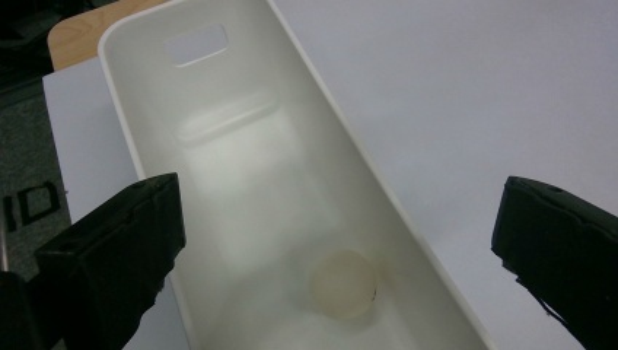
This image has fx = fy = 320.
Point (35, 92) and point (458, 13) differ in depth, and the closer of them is point (458, 13).
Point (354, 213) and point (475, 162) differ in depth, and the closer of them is point (354, 213).
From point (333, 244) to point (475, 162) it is 12.5 cm.
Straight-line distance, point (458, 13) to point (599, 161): 17.3 cm.
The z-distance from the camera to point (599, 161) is 23.5 cm.
